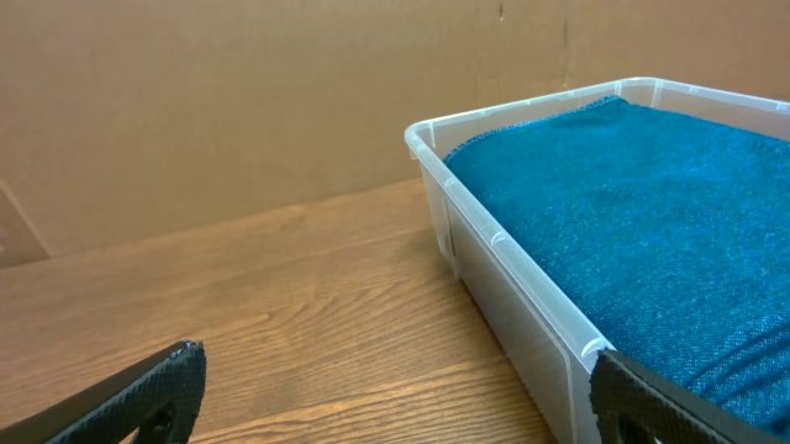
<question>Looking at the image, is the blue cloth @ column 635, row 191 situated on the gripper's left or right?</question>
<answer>Right</answer>
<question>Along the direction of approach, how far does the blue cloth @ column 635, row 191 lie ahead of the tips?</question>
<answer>~6.3 inches</answer>
